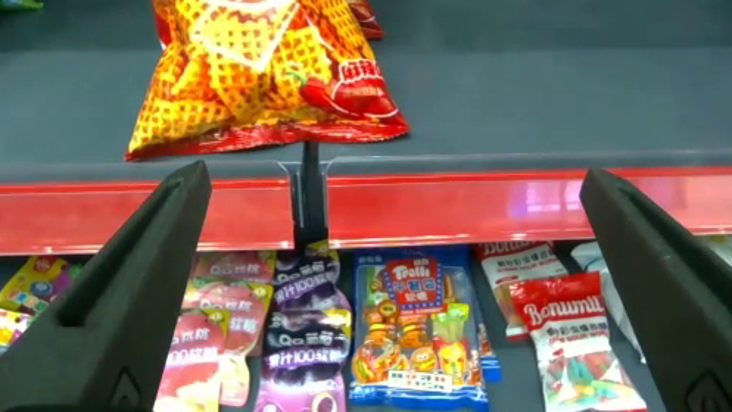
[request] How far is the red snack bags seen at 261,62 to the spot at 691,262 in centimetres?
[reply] 19.9 centimetres
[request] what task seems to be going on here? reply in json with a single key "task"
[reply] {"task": "picking or stocking snack bags on store shelves"}
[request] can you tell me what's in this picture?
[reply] two dark gripper fingers reach toward store shelves with red edge strips, with a red and yellow snack bag on the upper shelf and rows of colorful candy packets below.
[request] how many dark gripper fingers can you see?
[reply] two fingers
